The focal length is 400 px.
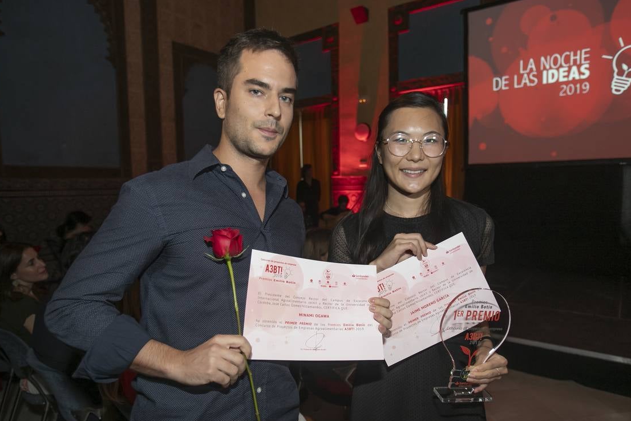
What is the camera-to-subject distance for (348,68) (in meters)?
8.24

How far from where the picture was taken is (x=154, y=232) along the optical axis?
95 centimetres

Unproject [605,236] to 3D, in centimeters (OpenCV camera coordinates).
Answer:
(387, 35, 521)

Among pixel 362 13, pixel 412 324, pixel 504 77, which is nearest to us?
pixel 412 324

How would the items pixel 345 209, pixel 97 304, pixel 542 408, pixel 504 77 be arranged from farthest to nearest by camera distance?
pixel 345 209 > pixel 504 77 > pixel 542 408 > pixel 97 304

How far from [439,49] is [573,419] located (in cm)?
606

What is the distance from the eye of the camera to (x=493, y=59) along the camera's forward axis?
540cm

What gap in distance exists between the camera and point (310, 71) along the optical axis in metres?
8.97

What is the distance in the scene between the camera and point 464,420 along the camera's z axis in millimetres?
1187

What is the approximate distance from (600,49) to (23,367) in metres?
6.13

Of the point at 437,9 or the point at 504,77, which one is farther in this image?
the point at 437,9

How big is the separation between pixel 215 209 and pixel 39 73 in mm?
6595

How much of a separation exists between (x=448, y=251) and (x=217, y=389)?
0.71m

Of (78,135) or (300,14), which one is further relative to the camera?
(300,14)

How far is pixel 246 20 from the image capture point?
926 centimetres

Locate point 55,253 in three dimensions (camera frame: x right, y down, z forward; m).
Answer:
(-2.79, 0.47, 4.31)

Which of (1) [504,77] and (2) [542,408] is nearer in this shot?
(2) [542,408]

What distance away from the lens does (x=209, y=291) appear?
38.9 inches

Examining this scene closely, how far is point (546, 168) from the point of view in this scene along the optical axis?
5657 millimetres

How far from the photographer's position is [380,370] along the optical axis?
123cm

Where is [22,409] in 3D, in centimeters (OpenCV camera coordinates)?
(-220, 150, 296)

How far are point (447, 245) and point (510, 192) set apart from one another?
18.1ft

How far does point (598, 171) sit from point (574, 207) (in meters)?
0.55
